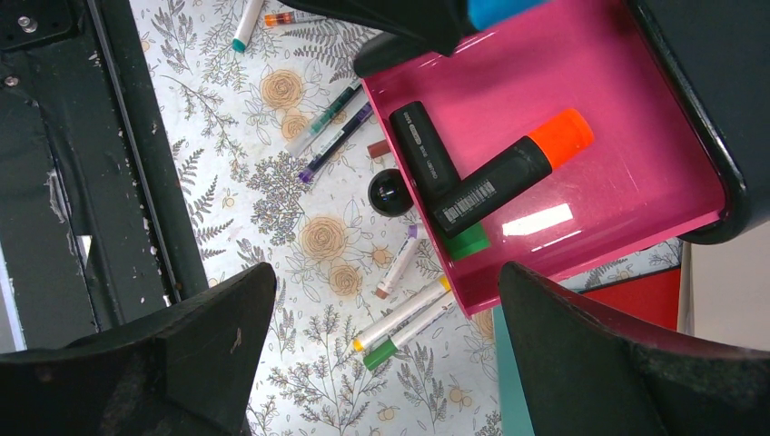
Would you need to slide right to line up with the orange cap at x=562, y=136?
yes

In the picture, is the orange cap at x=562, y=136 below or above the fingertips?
above

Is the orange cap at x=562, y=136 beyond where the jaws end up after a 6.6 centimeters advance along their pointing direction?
yes

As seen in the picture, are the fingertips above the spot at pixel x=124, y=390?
yes

